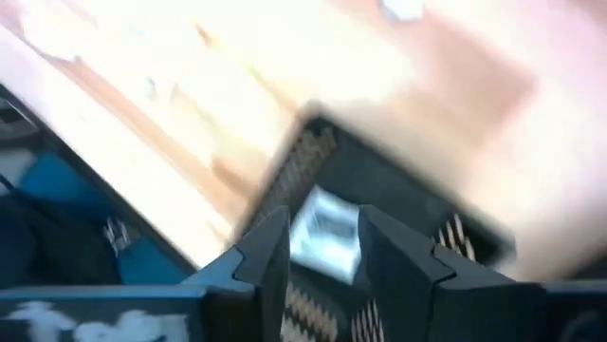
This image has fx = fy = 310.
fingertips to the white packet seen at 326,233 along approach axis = 9.5cm
